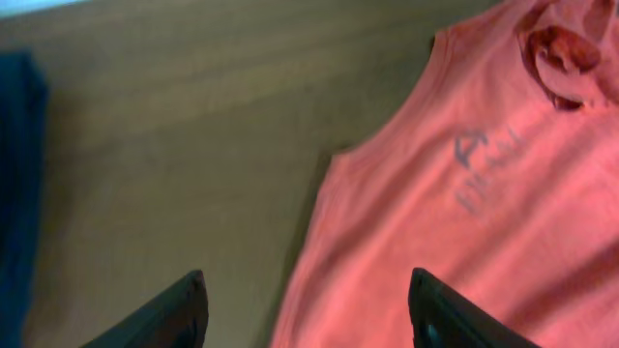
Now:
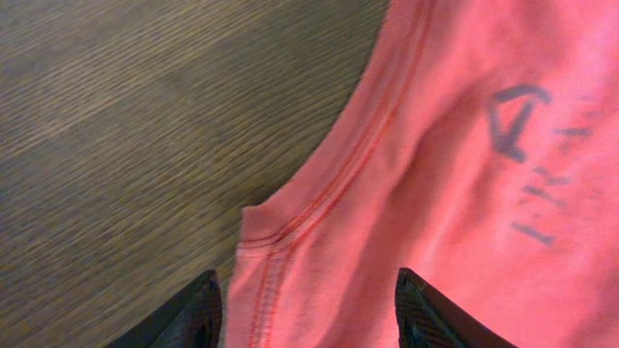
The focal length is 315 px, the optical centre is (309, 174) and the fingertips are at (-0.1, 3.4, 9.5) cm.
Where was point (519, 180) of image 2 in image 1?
[464, 177]
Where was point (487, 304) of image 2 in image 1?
[435, 232]
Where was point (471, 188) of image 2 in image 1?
[440, 174]
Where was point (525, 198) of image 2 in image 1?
[465, 186]
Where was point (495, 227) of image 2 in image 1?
[447, 196]
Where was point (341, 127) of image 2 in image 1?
[387, 130]
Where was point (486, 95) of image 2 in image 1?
[458, 133]
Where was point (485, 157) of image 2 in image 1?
[449, 161]
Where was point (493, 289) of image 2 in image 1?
[439, 224]
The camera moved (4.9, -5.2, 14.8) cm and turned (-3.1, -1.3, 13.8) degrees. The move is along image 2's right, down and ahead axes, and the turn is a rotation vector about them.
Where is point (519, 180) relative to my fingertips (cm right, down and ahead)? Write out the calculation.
Match in image 1: (464, 177)
Lens distortion: small
With the camera's turn undone = (464, 177) rotated by (3.1, 1.3, -13.8) degrees = (468, 122)
Parallax in y = 122 - 180 = -58 px
Pixels from centre = 122 - 174 = -52 px
Depth = (focal length * move down - pixels from centre * move ahead) / parallax = (315 * (-5.2) - (-52) * 14.8) / (-58) = (-1638 - (-769.6)) / (-58) = -868.4 / (-58) = 15.0 cm
Right of the camera = (x - centre x) * depth / focal length = (519 - 309) * 15.0 / 315 = 10.0 cm
Down from the camera = (y - centre y) * depth / focal length = (180 - 174) * 15.0 / 315 = 0.3 cm
Offset = (right, down, depth) - fingertips = (10.0, 0.3, 15.0) - (-0.1, 3.4, 9.5) = (10.1, -3.1, 5.5) cm
Between the fingers? no
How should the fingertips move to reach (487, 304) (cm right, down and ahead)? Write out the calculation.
Match in image 1: (435, 232)
Lens distortion: small
With the camera's turn undone = (435, 232) rotated by (3.1, 1.3, -13.8) degrees = (451, 183)
Parallax in y = 183 - 304 = -121 px
Pixels from centre = 183 - 174 = 9 px
Depth = (focal length * move down - pixels from centre * move ahead) / parallax = (315 * (-5.2) - 9 * 14.8) / (-121) = (-1638 - 133.2) / (-121) = -1771.2 / (-121) = 14.6 cm
Right of the camera = (x - centre x) * depth / focal length = (487 - 309) * 14.6 / 315 = 8.3 cm
Down from the camera = (y - centre y) * depth / focal length = (304 - 174) * 14.6 / 315 = 6.0 cm
Offset = (right, down, depth) - fingertips = (8.3, 6.0, 14.6) - (-0.1, 3.4, 9.5) = (8.4, 2.6, 5.1) cm
Between the fingers? no
